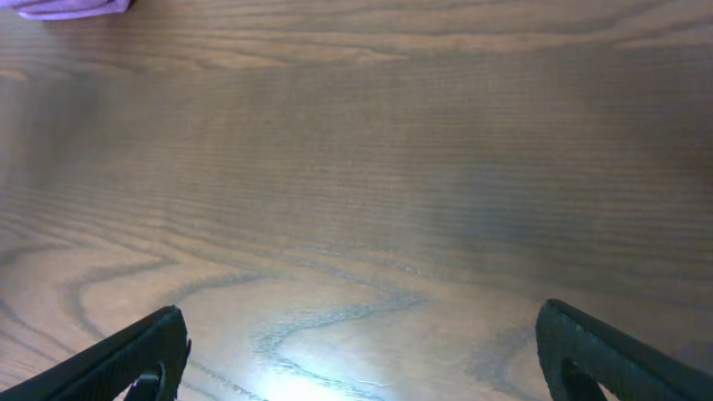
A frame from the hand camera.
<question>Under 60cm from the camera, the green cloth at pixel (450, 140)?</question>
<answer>I can't find the green cloth in this picture.</answer>
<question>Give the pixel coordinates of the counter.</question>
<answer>(368, 168)</answer>
